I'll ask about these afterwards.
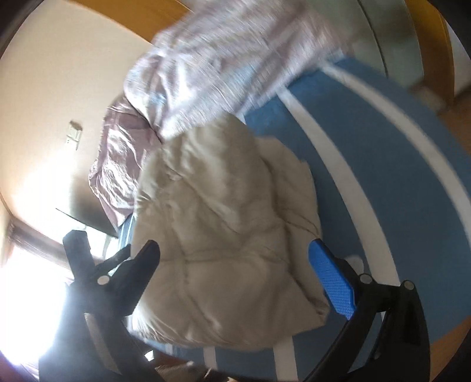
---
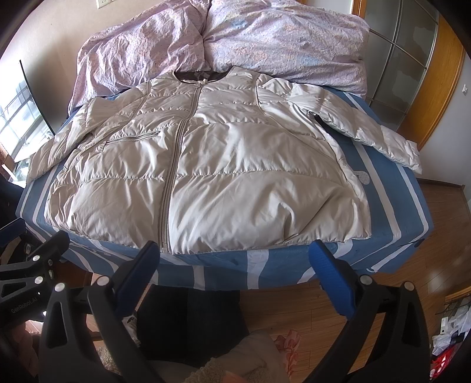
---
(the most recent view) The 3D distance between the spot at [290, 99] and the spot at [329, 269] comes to 0.364 m.
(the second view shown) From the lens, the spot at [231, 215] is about 0.186 m away.
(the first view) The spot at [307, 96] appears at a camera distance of 0.332 m.
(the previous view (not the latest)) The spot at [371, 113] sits 0.213 m from the camera.
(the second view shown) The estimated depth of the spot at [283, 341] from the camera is 0.370 m.
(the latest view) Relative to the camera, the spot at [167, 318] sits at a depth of 0.336 m.
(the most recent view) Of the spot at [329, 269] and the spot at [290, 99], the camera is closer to the spot at [329, 269].
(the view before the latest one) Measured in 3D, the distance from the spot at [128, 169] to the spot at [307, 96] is 0.589 m.
